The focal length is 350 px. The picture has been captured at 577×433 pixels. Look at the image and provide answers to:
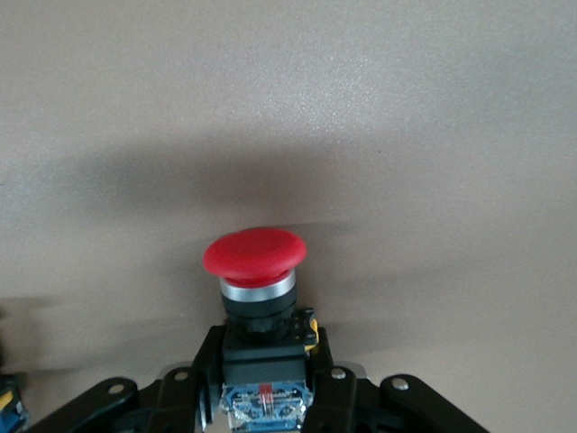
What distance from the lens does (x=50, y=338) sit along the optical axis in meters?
0.161

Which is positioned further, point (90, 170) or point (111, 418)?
point (90, 170)

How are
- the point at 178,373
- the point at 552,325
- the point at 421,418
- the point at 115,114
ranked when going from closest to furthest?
1. the point at 421,418
2. the point at 178,373
3. the point at 115,114
4. the point at 552,325

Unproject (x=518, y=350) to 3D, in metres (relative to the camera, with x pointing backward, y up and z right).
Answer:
(-0.166, -0.064, 0.110)

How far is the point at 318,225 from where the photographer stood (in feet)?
0.493

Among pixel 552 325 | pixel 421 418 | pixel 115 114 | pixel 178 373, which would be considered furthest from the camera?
pixel 552 325

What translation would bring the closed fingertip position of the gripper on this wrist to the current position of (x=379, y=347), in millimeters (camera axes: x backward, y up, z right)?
(-1, -2, 53)

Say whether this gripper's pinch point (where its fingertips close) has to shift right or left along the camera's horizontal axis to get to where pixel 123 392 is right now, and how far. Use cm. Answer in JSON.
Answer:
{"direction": "left", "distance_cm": 4.0}

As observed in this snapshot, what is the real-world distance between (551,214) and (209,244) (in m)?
0.149

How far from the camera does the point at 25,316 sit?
0.520ft

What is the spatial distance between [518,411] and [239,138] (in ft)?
0.627

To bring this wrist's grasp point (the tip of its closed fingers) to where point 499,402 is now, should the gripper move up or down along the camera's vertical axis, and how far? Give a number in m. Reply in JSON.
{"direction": "down", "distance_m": 0.033}

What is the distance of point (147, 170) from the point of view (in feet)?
0.472

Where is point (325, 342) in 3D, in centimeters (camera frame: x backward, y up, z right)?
(-14.1, -5.0, 1.4)

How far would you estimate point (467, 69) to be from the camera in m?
0.136

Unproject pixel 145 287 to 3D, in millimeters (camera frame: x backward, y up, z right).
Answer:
(-156, -31, -65)

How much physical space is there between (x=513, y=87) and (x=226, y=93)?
0.114m

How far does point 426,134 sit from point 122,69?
124 mm

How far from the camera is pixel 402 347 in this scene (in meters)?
0.165

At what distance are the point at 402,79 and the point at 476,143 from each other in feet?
0.134

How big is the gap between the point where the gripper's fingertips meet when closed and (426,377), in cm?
8.0

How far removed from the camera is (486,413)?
174 mm

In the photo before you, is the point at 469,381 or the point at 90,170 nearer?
the point at 90,170

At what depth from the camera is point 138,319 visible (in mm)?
160

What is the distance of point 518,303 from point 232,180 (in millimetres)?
142

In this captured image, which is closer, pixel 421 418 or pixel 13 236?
pixel 421 418

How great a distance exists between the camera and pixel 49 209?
0.482ft
